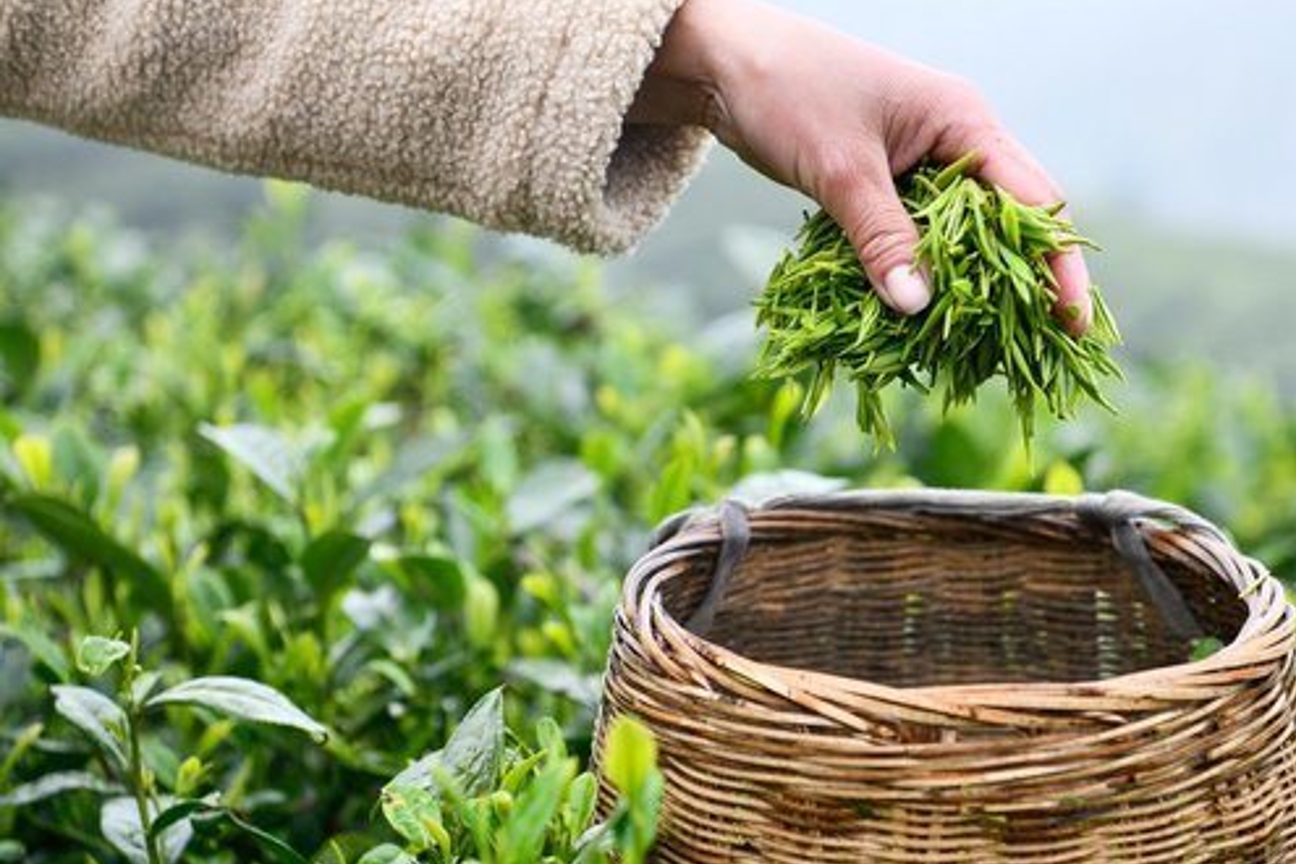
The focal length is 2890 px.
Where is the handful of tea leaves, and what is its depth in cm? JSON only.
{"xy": [956, 318], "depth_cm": 99.8}
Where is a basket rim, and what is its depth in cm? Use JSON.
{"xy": [980, 695], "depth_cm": 89.9}
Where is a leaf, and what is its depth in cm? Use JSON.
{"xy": [242, 702], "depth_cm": 102.5}
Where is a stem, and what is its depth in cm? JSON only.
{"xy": [142, 802], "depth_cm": 105.3}
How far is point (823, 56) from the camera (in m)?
1.011
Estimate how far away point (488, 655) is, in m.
1.247
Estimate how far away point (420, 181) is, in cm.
108.1
